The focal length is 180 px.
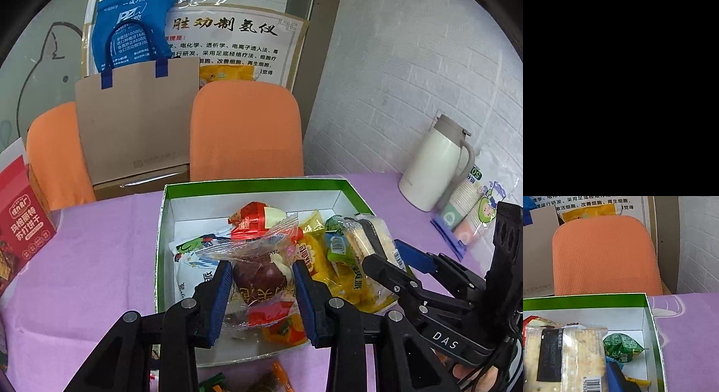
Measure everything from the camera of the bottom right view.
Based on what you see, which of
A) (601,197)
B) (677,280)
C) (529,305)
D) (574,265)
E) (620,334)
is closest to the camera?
(620,334)

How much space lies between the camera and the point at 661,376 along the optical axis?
139 millimetres

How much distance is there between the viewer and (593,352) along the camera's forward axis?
117 millimetres

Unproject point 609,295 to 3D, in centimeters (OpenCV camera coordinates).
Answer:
(-1.6, 0.2, 25.3)

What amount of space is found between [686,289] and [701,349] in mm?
740

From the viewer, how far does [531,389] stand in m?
0.090

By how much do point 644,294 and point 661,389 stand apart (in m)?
0.142

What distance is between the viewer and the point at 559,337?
11.8 centimetres

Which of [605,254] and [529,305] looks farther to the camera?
[605,254]

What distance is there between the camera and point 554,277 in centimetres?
58.1

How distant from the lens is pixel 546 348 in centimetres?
11.0

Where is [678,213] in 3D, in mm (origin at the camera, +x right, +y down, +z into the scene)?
(332, -427, 855)

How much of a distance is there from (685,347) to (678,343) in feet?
0.048

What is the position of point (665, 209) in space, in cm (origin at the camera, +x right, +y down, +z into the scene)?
(26.3, -44.1, 84.8)

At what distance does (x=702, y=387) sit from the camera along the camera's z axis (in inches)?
7.52

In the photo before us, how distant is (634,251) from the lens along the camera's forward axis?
594mm

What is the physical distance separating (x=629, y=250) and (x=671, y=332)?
0.374 metres

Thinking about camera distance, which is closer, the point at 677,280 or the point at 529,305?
the point at 529,305

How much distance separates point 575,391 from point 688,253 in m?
0.901

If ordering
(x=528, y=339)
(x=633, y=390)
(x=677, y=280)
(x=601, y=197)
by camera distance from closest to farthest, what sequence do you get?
(x=633, y=390) < (x=528, y=339) < (x=601, y=197) < (x=677, y=280)

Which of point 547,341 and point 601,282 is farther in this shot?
point 601,282

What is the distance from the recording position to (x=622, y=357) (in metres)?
0.210

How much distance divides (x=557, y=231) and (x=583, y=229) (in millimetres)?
86
